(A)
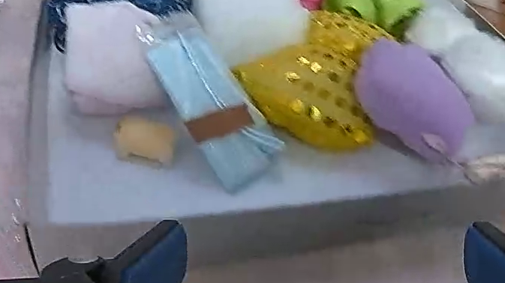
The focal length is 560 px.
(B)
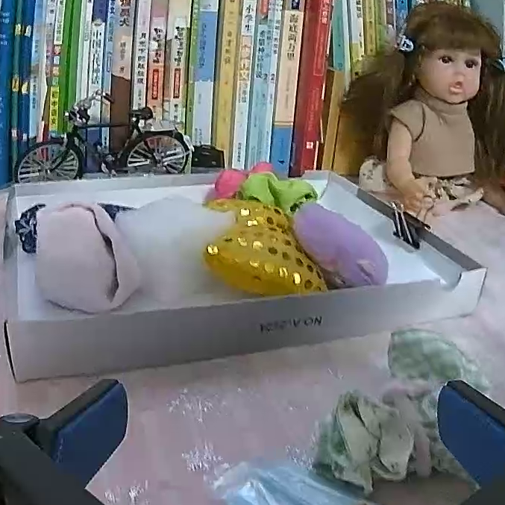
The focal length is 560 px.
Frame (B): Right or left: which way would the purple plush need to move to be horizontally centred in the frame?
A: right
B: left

B: left

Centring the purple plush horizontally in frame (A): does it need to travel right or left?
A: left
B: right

A: left

